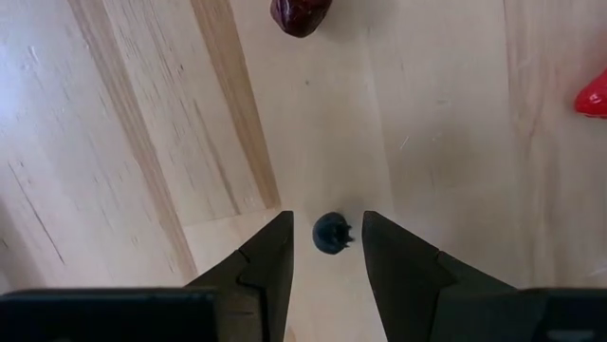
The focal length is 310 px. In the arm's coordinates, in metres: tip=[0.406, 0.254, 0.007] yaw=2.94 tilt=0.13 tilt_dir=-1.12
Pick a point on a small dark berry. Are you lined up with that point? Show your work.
Small dark berry: at (331, 233)
Going straight down, the gripper lands at: (333, 218)
Error right in the picture ≈ 0.000 m
Error up in the picture ≈ -0.005 m
Picture right, in the arm's axes = (cos(yaw), sin(yaw)) = (cos(2.94), sin(2.94)) = (-0.980, 0.200)
Picture up, in the arm's axes = (-sin(yaw), cos(yaw)) = (-0.200, -0.980)
Move = error right × picture right + error up × picture up = 0.000 × (-0.980, 0.200) + (-0.005) × (-0.200, -0.980) = (0.001, 0.005) m
Goal = tip + move = (0.406, 0.254) + (0.001, 0.005) = (0.407, 0.259) m
Distance to move = √(0.001² + 0.005²) = 0.005 m
Lined up (within 0.02 m)? 0.005 < 0.02, so yes
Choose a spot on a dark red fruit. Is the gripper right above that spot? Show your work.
Dark red fruit: at (301, 14)
Going straight down, the gripper lands at: (333, 218)
Error right in the picture ≈ -0.011 m
Error up in the picture ≈ 0.069 m
Picture right, in the arm's axes = (cos(yaw), sin(yaw)) = (cos(2.94), sin(2.94)) = (-0.980, 0.200)
Picture up, in the arm's axes = (-sin(yaw), cos(yaw)) = (-0.200, -0.980)
Move = error right × picture right + error up × picture up = -0.011 × (-0.980, 0.200) + 0.069 × (-0.200, -0.980) = (-0.003, -0.070) m
Goal = tip + move = (0.406, 0.254) + (-0.003, -0.070) = (0.403, 0.184) m
Distance to move = √((-0.003)² + (-0.070)²) = 0.070 m
Lined up (within 0.02 m)? 0.070 ≥ 0.02, so no
